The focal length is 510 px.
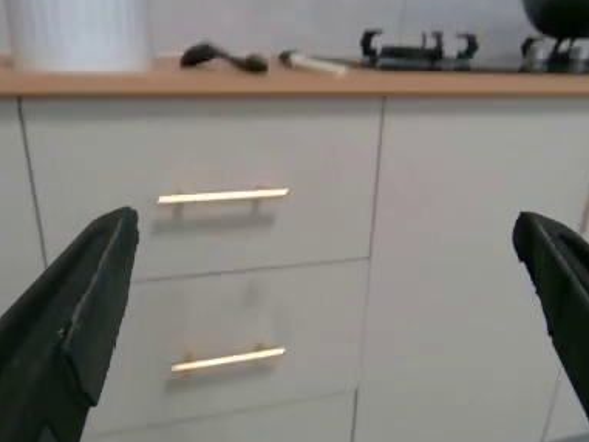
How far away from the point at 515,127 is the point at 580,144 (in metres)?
0.13

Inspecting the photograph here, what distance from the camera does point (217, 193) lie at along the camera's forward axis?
0.57 metres

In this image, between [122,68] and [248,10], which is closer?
[122,68]

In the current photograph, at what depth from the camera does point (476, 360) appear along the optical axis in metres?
0.83

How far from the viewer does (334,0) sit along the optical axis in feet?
3.51

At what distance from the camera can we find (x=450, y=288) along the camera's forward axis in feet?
2.45

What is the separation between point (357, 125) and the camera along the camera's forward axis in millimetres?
599

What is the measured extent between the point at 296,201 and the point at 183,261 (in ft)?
0.50

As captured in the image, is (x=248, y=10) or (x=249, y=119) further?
(x=248, y=10)

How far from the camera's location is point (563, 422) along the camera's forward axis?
0.98m

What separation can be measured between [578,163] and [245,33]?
0.67m

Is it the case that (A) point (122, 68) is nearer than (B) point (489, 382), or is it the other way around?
(A) point (122, 68)

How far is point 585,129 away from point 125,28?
2.023 feet

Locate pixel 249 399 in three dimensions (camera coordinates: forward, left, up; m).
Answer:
(0.703, 0.063, -0.252)

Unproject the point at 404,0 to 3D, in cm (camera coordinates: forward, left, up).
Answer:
(111.6, -23.9, 48.1)

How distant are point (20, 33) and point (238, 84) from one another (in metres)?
0.21

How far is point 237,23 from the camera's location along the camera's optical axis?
1027mm

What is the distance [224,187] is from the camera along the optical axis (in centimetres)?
57.7

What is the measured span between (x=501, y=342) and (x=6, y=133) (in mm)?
765

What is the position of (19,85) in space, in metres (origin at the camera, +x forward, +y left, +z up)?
(0.465, 0.252, 0.124)

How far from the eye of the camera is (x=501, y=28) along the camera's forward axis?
47.64 inches
